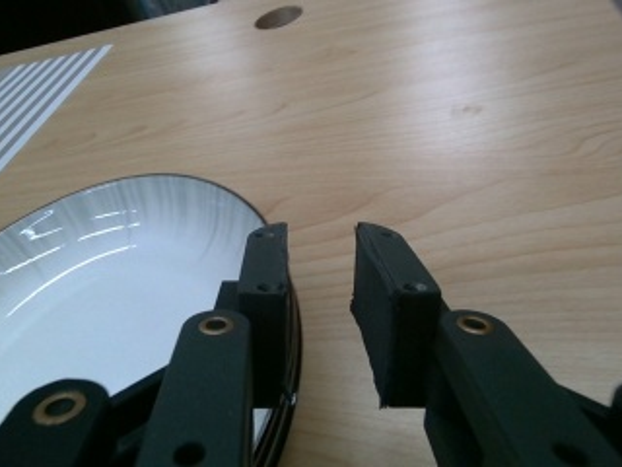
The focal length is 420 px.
Between the spot at (x=364, y=76) and the spot at (x=345, y=164), the one closer to the camera is the spot at (x=345, y=164).
Between the spot at (x=2, y=104) and the spot at (x=364, y=76), the distance is 40.2 cm.
Taking depth into account, the spot at (x=100, y=275) and the spot at (x=617, y=152) are 25.6 cm apart.
Of the spot at (x=2, y=104) and the spot at (x=325, y=90), the one sitting further away is the spot at (x=2, y=104).
The spot at (x=325, y=90) and the spot at (x=345, y=164) are 8.4 cm apart.
The distance from the camera to the spot at (x=617, y=152) comes out to 20.8 cm.
